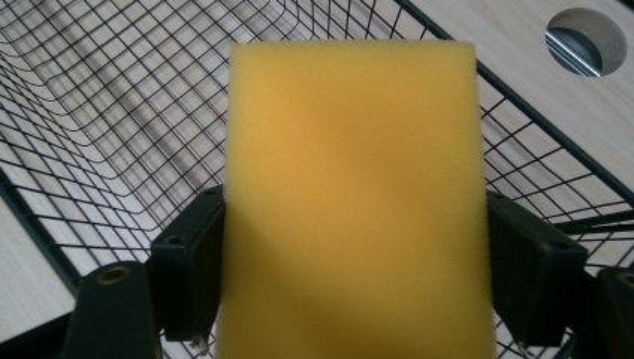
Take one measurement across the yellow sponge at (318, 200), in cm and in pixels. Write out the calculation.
True span ≈ 6.4 cm
Endpoints: (226, 200), (483, 200)
Span in pixels = 483 - 226 = 257 px
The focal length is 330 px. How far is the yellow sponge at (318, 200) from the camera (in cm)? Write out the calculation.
Depth = focal length · true span / span in pixels = 330 · 6.4 / 257 = 8.2 cm
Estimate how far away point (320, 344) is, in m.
0.074
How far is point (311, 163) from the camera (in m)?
0.079
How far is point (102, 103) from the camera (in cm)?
19.5
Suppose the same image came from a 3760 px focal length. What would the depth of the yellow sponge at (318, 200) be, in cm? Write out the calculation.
Depth = focal length · true span / span in pixels = 3760 · 6.4 / 257 = 93.6 cm
